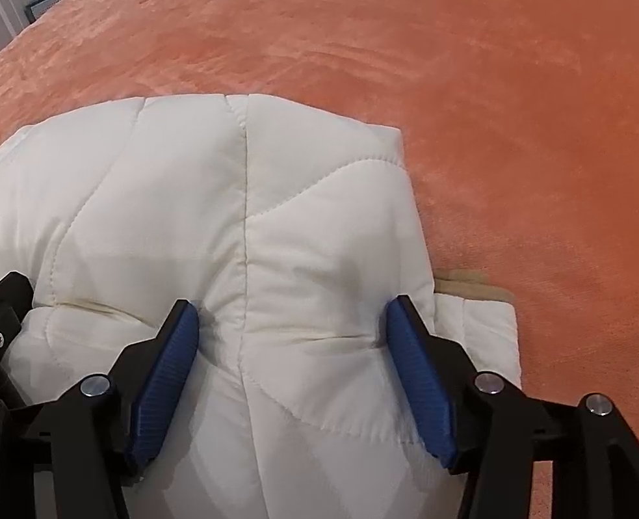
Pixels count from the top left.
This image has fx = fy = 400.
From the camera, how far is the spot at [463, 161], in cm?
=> Roughly 18.8 centimeters from the viewpoint.
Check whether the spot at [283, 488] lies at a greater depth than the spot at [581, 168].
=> no
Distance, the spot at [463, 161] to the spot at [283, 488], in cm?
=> Just about 16.6 centimeters.
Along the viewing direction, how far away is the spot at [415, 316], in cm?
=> Roughly 10.5 centimeters from the viewpoint.
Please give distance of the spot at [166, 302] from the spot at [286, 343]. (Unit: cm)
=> Somewhere around 3.9 centimeters.
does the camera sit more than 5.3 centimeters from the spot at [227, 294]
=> yes
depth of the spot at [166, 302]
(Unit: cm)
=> It's about 11.5 centimeters away.
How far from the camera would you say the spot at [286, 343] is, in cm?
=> Its depth is about 10.7 centimeters.
